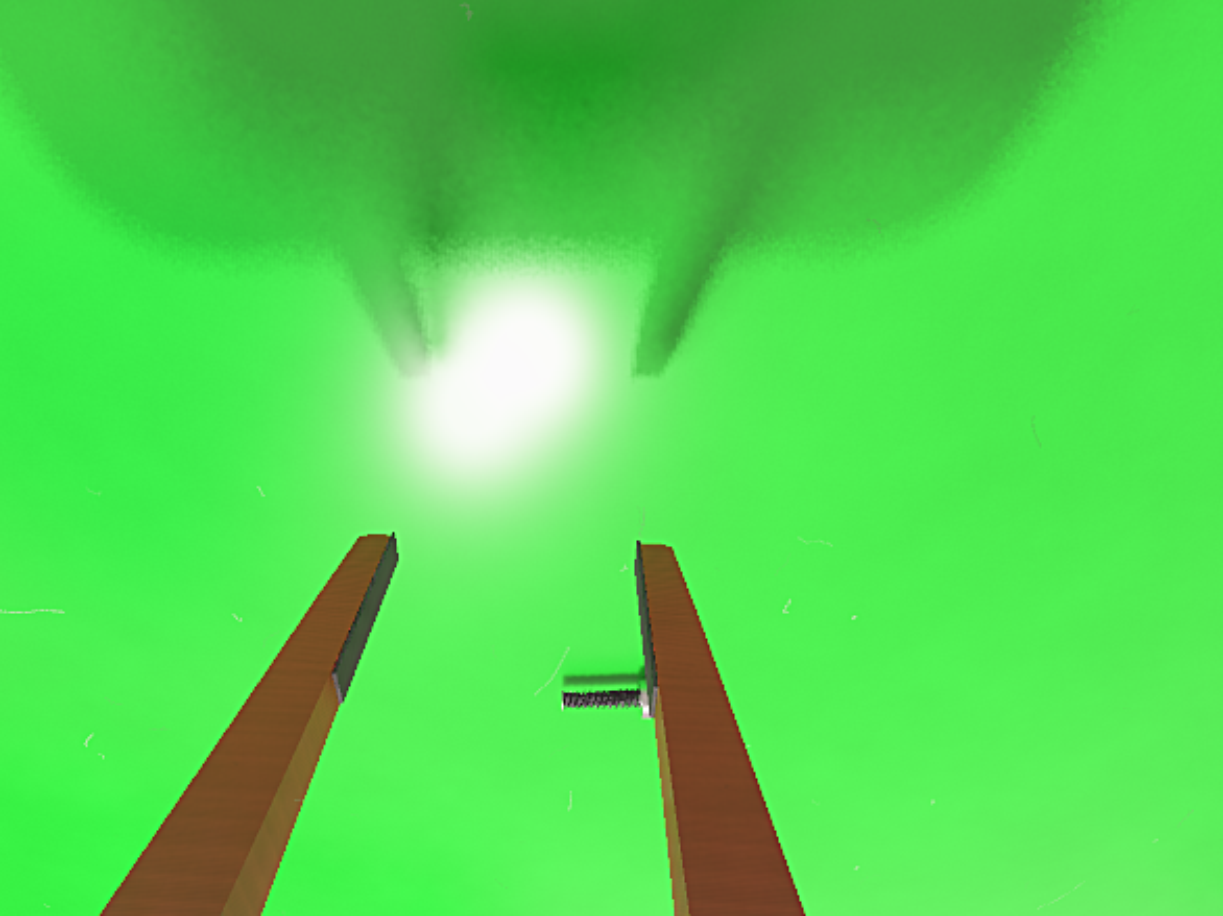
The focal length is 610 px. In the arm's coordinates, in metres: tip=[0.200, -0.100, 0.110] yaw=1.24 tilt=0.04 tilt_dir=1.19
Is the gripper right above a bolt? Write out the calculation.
Bolt: at (610, 697)
Spot straight below the gripper: (524, 432)
Error right in the image ≈ 0.025 m
Error up in the image ≈ -0.090 m
Image right, in the arm's axes = (cos(yaw), sin(yaw)) = (cos(1.24), sin(1.24)) = (0.325, 0.946)
Image up, in the arm's axes = (-sin(yaw), cos(yaw)) = (-0.946, 0.325)
Move = error right * image right + error up * image up = 0.025 * (0.325, 0.946) + (-0.090) * (-0.946, 0.325) = (0.093, -0.006) m
Goal = tip + move = (0.200, -0.100) + (0.093, -0.006) = (0.293, -0.106) m
Length of the move = sqrt(0.093^2 + (-0.006)^2) = 0.093 m
Lined up (within 0.02 m)? 0.093 >= 0.02, so no
